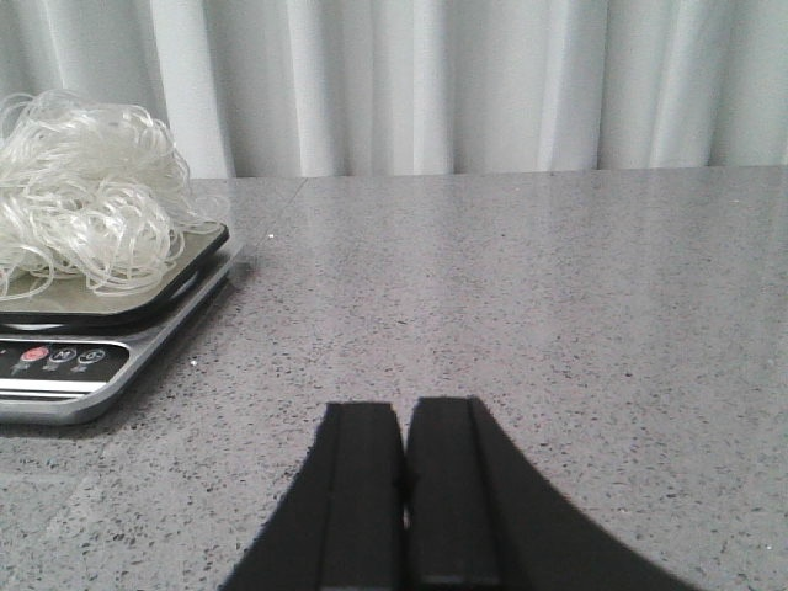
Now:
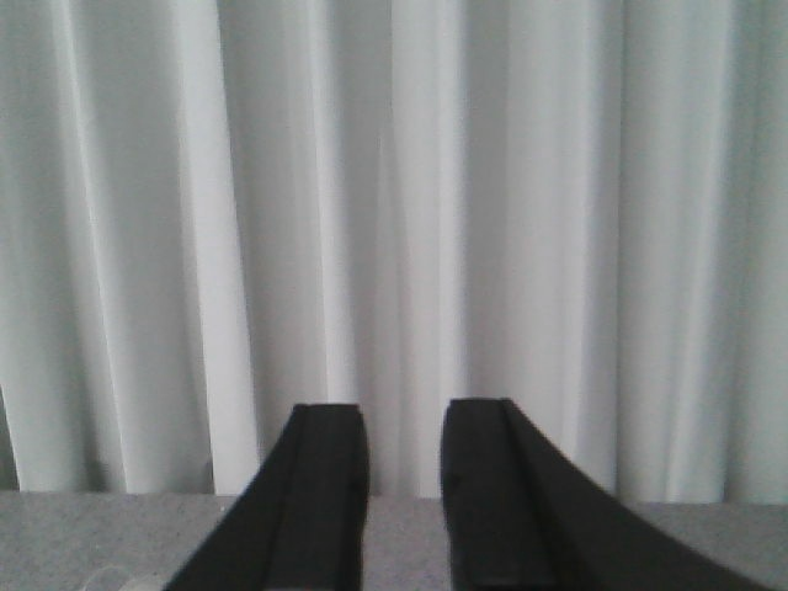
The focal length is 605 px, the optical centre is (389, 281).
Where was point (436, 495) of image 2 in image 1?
[411, 172]
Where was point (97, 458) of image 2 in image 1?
hidden
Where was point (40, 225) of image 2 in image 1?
out of view
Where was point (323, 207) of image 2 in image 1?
out of view
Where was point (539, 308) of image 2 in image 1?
out of view
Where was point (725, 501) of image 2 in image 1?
[712, 162]
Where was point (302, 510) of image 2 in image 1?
on the gripper
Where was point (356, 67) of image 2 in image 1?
out of view
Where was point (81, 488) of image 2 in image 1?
hidden
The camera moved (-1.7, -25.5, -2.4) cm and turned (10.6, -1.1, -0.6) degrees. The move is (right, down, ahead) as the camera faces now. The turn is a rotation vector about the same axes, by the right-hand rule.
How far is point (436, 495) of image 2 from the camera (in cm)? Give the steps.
Same point in image 1: (411, 172)
Lens distortion: small
Corrected for the turn = (411, 172) rotated by (-10.6, 1.1, 0.6) degrees = (423, 285)
Shift in y = 285 - 495 = -210 px
Pixels from centre = 285 - 281 = 4 px
Depth = (focal length * move down - pixels from centre * move ahead) / shift = (605 * (-25.5) - 4 * (-2.4)) / (-210) = (-15427.5 - (-9.6)) / (-210) = -15417.9 / (-210) = 73.4 cm
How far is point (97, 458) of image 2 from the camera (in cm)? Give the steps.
Same point in image 1: hidden, so can't triangulate
Estimated depth ≈ 80.3 cm
